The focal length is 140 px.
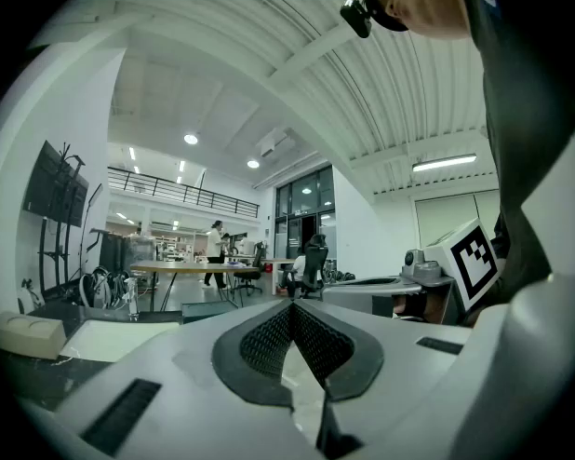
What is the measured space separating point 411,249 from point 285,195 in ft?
18.650

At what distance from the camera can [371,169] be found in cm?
254.5

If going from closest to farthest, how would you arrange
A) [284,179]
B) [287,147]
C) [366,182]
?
[366,182] → [287,147] → [284,179]

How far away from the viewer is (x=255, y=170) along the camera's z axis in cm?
720.6

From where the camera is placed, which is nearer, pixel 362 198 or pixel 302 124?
pixel 302 124

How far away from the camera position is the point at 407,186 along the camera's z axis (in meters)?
3.023

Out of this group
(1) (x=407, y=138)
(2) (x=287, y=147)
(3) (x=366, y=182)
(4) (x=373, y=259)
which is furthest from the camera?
(2) (x=287, y=147)

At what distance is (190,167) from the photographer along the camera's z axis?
20.421 ft

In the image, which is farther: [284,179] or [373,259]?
[284,179]

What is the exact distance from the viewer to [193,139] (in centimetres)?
410.8

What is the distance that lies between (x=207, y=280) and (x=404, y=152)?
490.7 cm

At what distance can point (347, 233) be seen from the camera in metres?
4.216

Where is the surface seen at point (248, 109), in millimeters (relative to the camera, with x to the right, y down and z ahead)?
(-1344, -4159, 3912)

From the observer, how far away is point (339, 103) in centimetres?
128.3

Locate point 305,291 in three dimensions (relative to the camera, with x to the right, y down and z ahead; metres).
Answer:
(0.308, 1.061, 2.278)

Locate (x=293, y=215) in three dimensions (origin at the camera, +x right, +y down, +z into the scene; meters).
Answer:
(0.271, -0.647, 6.255)

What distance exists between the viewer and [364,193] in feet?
10.225

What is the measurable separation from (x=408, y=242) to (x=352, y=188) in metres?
2.345

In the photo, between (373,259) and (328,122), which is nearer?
(328,122)

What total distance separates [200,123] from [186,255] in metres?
5.487

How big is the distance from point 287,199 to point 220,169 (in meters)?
3.688

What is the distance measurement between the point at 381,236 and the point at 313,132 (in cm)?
337.3

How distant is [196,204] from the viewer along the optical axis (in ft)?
18.308
